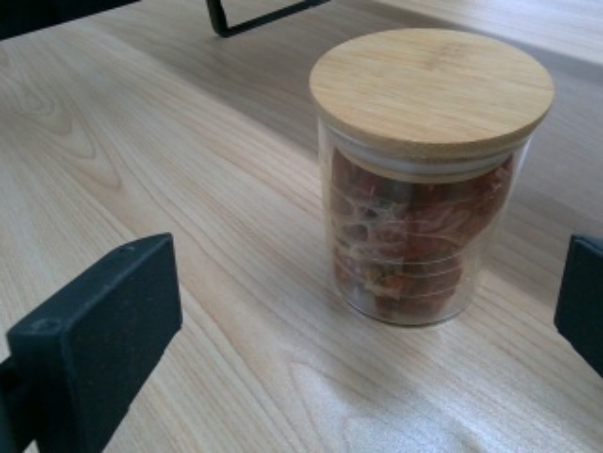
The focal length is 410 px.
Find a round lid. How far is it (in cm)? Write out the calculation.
Position in the image: (436, 95)
Edge pixels: (313, 94), (553, 94)
Span in the image = 553 - 313 = 240 px
Actual span ~ 5.9 cm
Distance from the camera = focal length * actual span / span in the image = 410 * 5.9 / 240 = 10.1 cm
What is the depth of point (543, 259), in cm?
16.5
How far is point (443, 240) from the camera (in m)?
0.114
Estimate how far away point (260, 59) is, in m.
0.315
